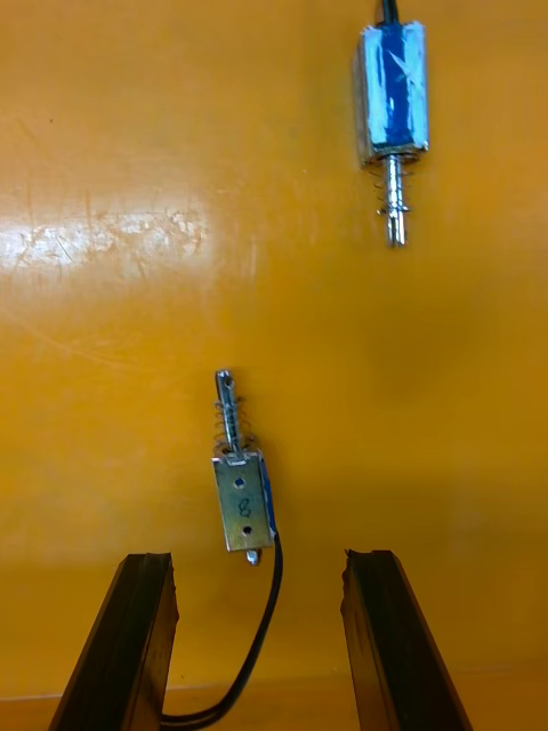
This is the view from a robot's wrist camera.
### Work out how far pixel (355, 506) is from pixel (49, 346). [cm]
My estimate is 10.7 centimetres.

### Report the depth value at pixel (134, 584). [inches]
Pixel (134, 584) sits about 3.6 inches away.

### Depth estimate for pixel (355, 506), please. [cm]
The depth is 14.4 centimetres.

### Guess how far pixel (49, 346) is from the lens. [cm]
Maybe 13.3 centimetres.

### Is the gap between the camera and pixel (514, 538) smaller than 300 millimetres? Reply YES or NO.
YES

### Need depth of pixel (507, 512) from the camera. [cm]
Depth: 14.5 centimetres.

